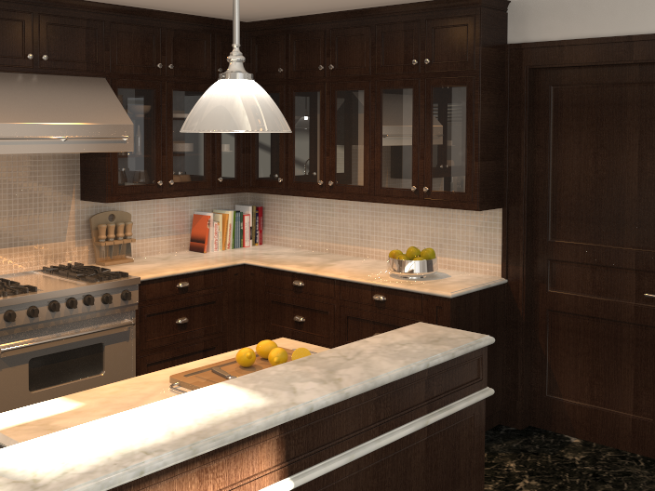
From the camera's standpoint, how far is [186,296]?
17.6ft

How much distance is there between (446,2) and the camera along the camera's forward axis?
4759 mm

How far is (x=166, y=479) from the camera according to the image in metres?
1.92

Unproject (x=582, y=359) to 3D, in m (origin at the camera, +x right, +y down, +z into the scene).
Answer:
(1.50, 0.66, 4.89)

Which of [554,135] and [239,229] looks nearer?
[554,135]

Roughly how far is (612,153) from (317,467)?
10.0 feet

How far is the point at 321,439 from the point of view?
2.32 meters

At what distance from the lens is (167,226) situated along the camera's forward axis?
595 centimetres

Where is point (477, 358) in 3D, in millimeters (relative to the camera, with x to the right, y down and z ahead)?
(521, 389, 2899)

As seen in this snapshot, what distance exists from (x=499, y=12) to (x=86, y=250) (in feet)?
10.0

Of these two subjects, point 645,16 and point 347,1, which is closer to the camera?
point 645,16

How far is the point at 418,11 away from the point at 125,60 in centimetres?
189

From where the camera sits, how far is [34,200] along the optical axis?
5.16 meters

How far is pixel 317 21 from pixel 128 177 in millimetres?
1628

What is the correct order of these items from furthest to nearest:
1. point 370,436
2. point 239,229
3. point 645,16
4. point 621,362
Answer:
point 239,229
point 621,362
point 645,16
point 370,436

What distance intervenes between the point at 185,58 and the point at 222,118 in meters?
3.55

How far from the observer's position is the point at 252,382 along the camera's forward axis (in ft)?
7.88

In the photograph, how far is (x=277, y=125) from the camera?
2.24 metres

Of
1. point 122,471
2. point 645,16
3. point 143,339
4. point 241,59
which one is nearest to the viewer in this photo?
point 122,471

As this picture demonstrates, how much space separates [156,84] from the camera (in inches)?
212

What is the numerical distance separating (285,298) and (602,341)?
2002mm

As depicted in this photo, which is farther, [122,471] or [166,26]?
[166,26]

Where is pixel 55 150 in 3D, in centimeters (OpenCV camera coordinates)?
(-152, -53, 457)
